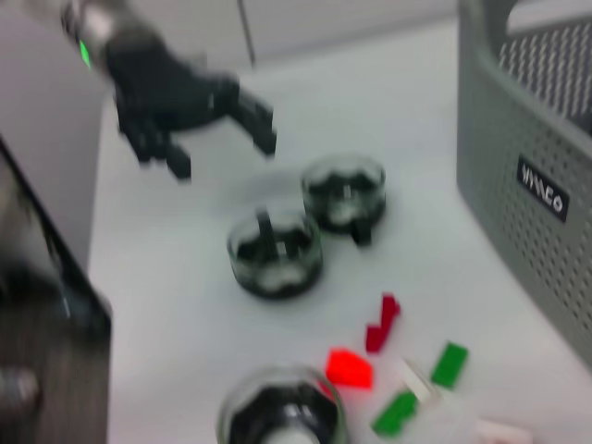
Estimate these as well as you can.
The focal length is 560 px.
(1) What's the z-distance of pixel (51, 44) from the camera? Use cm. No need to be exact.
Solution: About 79 cm from the camera.
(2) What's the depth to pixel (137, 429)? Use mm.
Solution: Looks like 390 mm.
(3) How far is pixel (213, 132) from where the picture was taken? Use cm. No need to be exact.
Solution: 69 cm from the camera.
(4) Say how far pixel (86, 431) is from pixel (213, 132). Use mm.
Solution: 864 mm or so.
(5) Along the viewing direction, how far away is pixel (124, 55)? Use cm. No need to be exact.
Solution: Approximately 44 cm.
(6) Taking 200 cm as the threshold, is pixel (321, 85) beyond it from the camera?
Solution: No.
